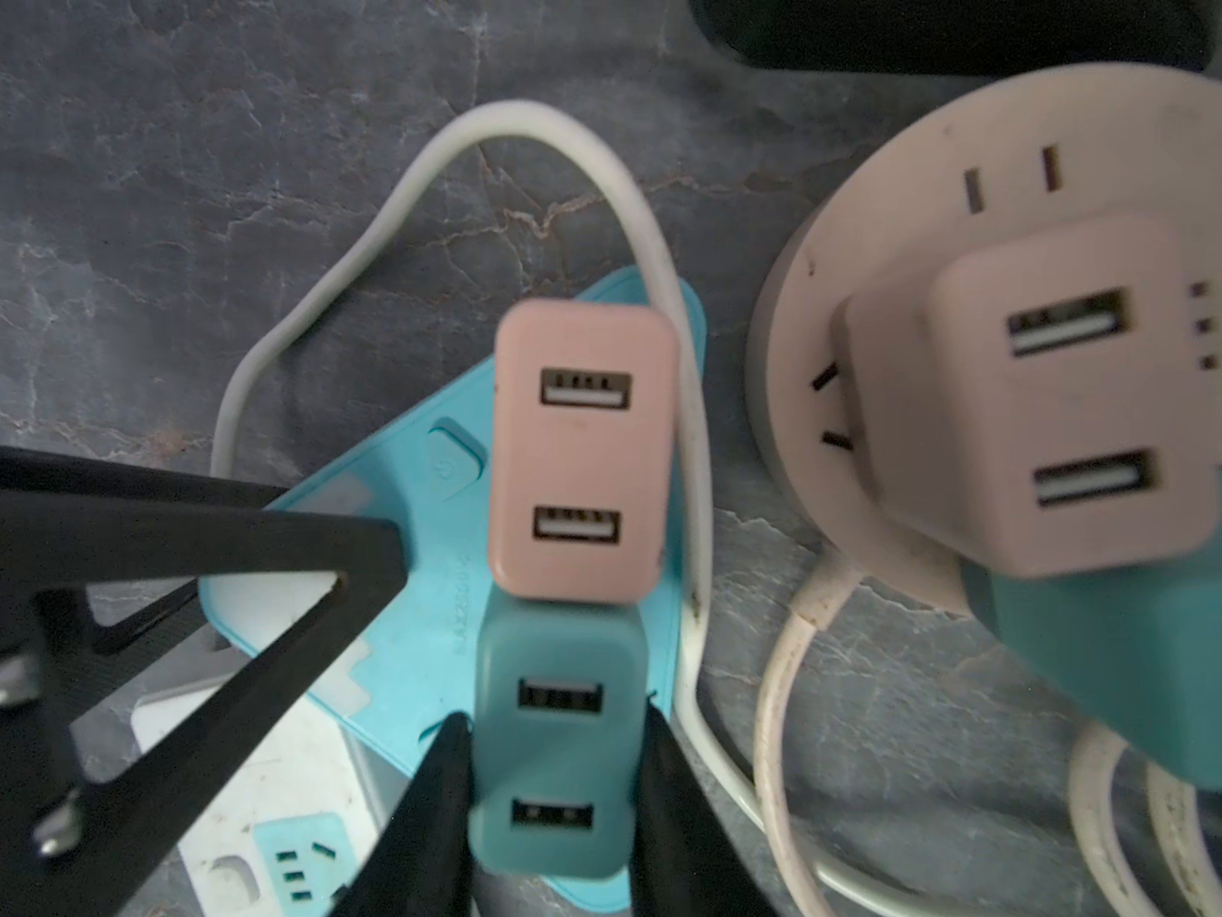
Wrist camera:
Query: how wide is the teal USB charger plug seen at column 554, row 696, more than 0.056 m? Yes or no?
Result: no
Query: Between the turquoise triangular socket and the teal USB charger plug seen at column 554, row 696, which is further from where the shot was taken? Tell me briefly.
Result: the turquoise triangular socket
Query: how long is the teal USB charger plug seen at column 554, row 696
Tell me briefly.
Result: It's 0.040 m long.
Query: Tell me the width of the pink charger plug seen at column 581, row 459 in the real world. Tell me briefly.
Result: I'd say 0.027 m.
